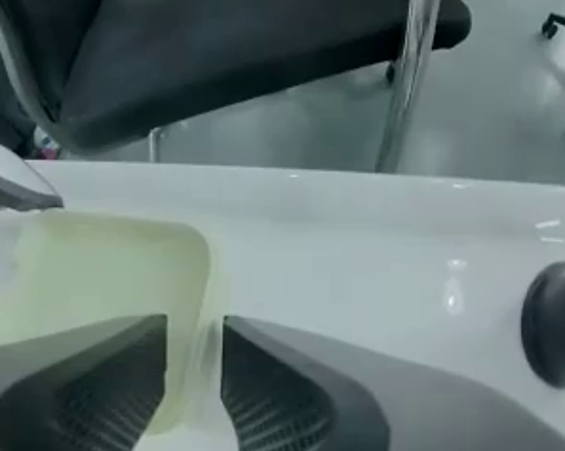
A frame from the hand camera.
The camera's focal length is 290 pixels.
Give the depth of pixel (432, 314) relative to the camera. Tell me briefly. Approximately 11.3 centimeters.
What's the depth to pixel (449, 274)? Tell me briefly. Depth: 11.7 centimeters.
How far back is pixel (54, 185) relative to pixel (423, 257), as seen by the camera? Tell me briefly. The gap is 2.2 centimeters.
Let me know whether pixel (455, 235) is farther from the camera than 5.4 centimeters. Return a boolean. true
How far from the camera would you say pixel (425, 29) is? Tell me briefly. The camera is 21.3 centimeters from pixel (425, 29).
